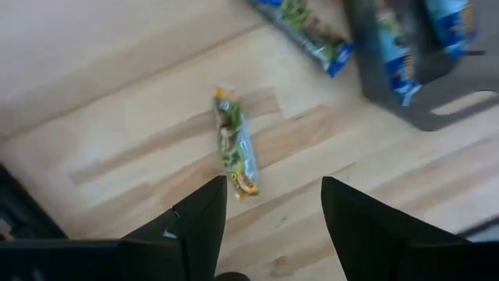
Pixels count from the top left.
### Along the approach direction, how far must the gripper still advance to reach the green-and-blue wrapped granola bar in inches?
About 5.7 inches along the axis.

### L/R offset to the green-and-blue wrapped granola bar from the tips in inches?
I'd say 1.0 inches left.

